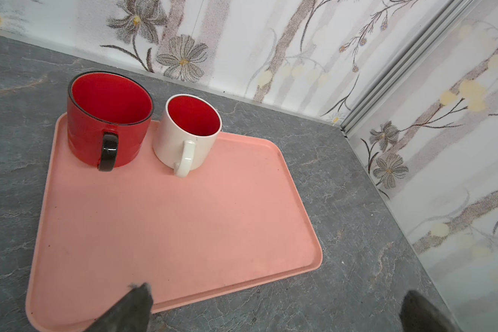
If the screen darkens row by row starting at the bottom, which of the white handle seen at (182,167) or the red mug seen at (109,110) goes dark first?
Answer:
the white handle
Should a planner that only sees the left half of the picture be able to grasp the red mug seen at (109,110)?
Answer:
yes
